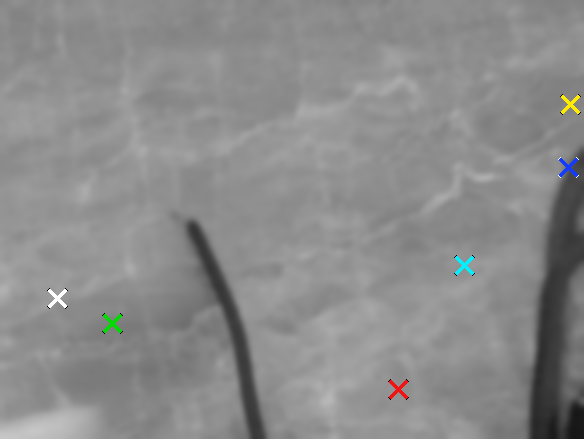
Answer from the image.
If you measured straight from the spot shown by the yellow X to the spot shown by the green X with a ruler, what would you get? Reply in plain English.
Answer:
The straight-line distance between the spot shown by the yellow X and the spot shown by the green X is 136 millimetres.
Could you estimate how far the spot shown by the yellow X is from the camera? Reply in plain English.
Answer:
As far as I can tell, the spot shown by the yellow X is 226 millimetres from the camera.
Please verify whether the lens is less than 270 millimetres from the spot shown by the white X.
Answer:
Yes
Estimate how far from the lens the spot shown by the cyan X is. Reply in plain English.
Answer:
The photo places the spot shown by the cyan X at a depth of 215 millimetres.
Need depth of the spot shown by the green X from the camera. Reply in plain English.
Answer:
The photo places the spot shown by the green X at a depth of 199 millimetres.
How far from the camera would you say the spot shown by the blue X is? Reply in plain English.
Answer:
The estimated depth of the spot shown by the blue X from the camera is 223 millimetres.
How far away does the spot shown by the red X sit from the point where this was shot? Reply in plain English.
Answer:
From where the picture was taken, the spot shown by the red X is about 208 millimetres away.
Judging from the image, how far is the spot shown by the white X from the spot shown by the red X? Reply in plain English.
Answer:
The vector from the spot shown by the white X to the spot shown by the red X has a length of 86 millimetres.
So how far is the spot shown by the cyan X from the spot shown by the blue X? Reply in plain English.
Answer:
The estimated distance from the spot shown by the blue X to the spot shown by the cyan X is 41 millimetres.
